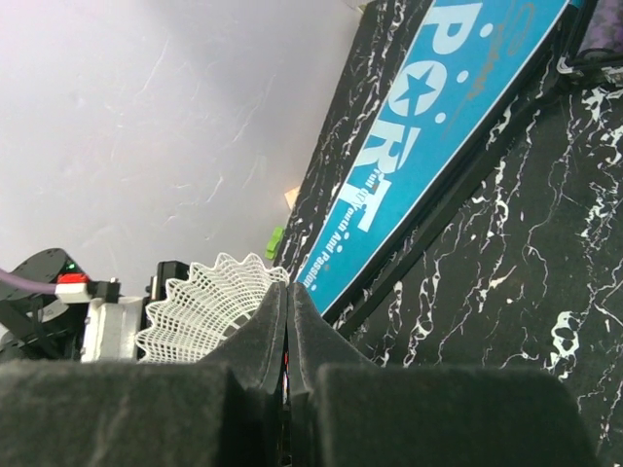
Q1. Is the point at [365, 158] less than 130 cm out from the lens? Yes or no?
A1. yes

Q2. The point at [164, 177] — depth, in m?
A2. approximately 0.750 m

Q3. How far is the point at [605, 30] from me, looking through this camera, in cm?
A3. approximately 42.1 cm

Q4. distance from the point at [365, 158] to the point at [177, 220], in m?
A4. approximately 0.361 m

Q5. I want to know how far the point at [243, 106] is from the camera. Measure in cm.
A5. approximately 81.7 cm

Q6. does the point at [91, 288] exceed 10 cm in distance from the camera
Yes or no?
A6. yes

